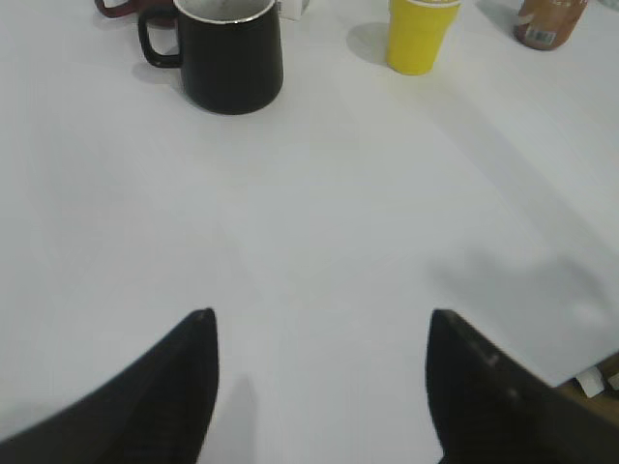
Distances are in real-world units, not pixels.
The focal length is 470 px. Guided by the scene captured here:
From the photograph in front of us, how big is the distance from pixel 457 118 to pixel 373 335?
227mm

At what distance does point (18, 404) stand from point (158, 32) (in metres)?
0.362

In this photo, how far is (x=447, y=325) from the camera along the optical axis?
0.352 feet

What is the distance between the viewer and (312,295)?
0.310 m

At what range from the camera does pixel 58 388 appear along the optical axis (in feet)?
0.878

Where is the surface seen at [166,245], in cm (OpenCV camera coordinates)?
(-9.9, 2.1, 32.8)

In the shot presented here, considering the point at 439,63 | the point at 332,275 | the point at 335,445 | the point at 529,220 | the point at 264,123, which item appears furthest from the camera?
the point at 439,63

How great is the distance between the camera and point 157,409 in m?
0.084

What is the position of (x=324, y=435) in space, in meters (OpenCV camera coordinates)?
(0.008, 0.120, 0.260)

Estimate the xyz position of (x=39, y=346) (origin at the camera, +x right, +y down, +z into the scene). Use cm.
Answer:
(-15.8, 7.7, 28.1)

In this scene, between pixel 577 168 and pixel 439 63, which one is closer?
pixel 577 168

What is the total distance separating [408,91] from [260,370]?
0.957 ft

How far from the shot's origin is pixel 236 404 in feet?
0.875

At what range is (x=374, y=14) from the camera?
1.728 feet

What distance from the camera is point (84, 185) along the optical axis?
1.171ft

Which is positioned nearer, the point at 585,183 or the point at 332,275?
the point at 332,275

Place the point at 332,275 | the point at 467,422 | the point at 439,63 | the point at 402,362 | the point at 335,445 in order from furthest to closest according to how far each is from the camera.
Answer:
the point at 439,63
the point at 332,275
the point at 402,362
the point at 335,445
the point at 467,422

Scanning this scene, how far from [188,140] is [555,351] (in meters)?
0.306

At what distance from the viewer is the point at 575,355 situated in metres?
0.295

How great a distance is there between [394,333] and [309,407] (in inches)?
2.75

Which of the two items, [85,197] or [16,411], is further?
[85,197]

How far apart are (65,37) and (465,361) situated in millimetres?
504

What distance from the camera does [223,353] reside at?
0.930 feet
